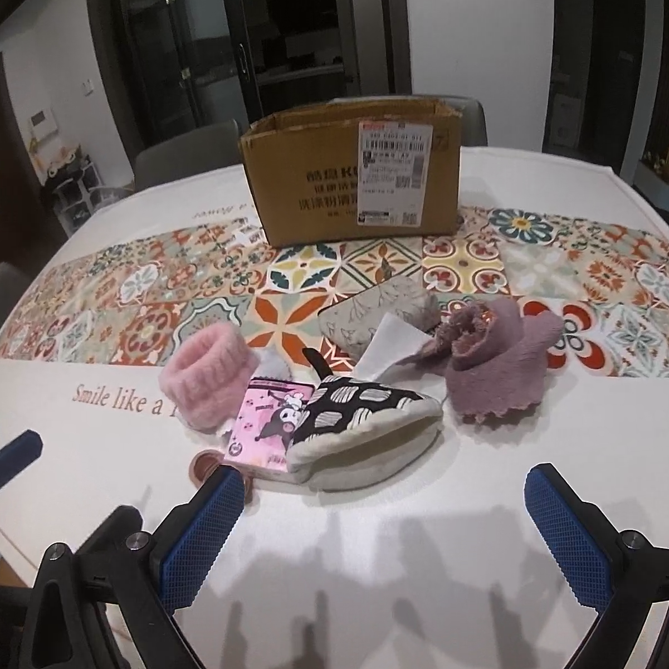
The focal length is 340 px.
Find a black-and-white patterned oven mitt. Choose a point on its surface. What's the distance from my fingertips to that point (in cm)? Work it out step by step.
Where the fingertips would meet: pixel (386, 461), depth ≈ 12.9 cm
Black-and-white patterned oven mitt: pixel (358, 431), depth ≈ 18.6 cm
Ahead = object depth - fingertip depth = 18.6 - 12.9 = 5.7 cm
Right of the fingertips ≈ -1.5 cm
Down from the fingertips ≈ -0.1 cm
Distance = √(ahead² + right² + down²) = √(5.7² + (-1.5)² + (-0.1)²) = 5.9 cm
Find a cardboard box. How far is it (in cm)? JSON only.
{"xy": [330, 172], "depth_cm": 31.5}
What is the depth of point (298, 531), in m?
0.21
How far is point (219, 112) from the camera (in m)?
1.25
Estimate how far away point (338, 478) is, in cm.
20.9
